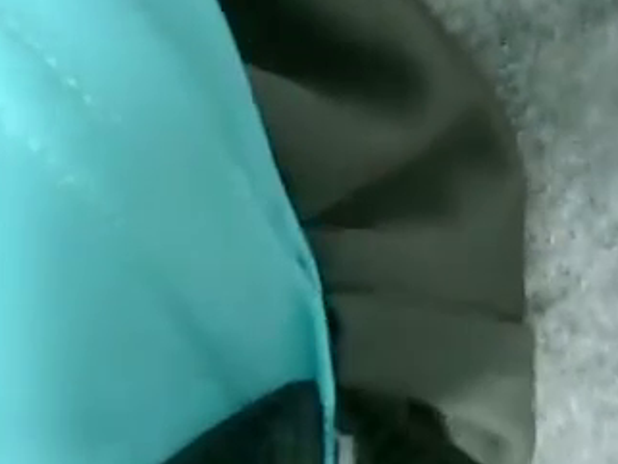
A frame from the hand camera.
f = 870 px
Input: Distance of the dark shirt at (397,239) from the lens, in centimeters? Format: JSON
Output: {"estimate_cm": 13.2}
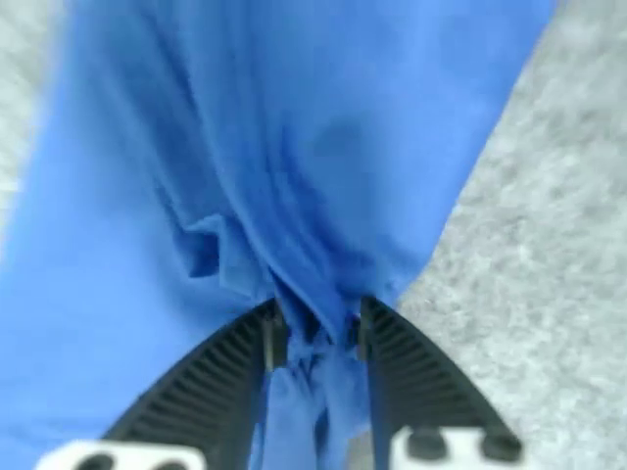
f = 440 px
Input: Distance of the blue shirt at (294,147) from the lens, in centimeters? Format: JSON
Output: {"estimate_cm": 12.9}
